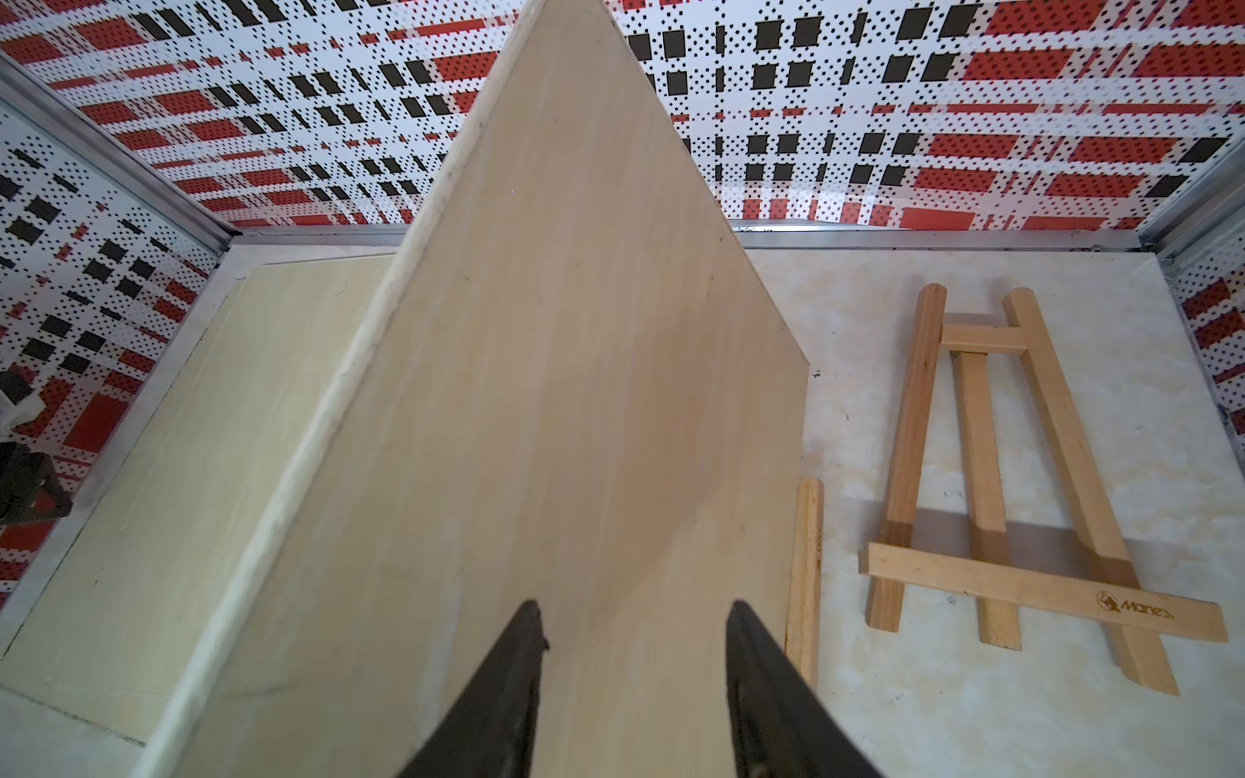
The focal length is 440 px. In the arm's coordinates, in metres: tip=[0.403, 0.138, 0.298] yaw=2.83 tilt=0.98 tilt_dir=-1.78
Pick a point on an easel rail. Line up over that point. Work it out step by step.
Easel rail: pixel (804, 574)
Where the gripper would land: (664, 638)
Gap right in the picture ≈ 0.088 m
Gap up in the picture ≈ 0.039 m
Picture right, in the arm's axes = (cos(yaw), sin(yaw)) = (cos(2.83), sin(2.83)) = (-0.952, 0.307)
Picture up, in the arm's axes = (-sin(yaw), cos(yaw)) = (-0.307, -0.952)
Move = gap right * picture right + gap up * picture up = 0.088 * (-0.952, 0.307) + 0.039 * (-0.307, -0.952) = (-0.096, -0.010) m
Target = tip + move = (0.403, 0.138) + (-0.096, -0.010) = (0.307, 0.128) m
Length of the move = sqrt((-0.096)^2 + (-0.010)^2) = 0.097 m
Lined up to begin with (within 0.02 m)? 0.097 >= 0.02, so no
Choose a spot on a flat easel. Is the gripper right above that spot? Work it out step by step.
Flat easel: pixel (1009, 587)
Where the gripper would land: (664, 638)
Gap right in the picture ≈ 0.214 m
Gap up in the picture ≈ 0.030 m
Picture right, in the arm's axes = (cos(yaw), sin(yaw)) = (cos(2.83), sin(2.83)) = (-0.952, 0.307)
Picture up, in the arm's axes = (-sin(yaw), cos(yaw)) = (-0.307, -0.952)
Move = gap right * picture right + gap up * picture up = 0.214 * (-0.952, 0.307) + 0.030 * (-0.307, -0.952) = (-0.213, 0.037) m
Target = tip + move = (0.403, 0.138) + (-0.213, 0.037) = (0.190, 0.175) m
Length of the move = sqrt((-0.213)^2 + 0.037^2) = 0.216 m
Lined up (within 0.02 m)? 0.216 >= 0.02, so no
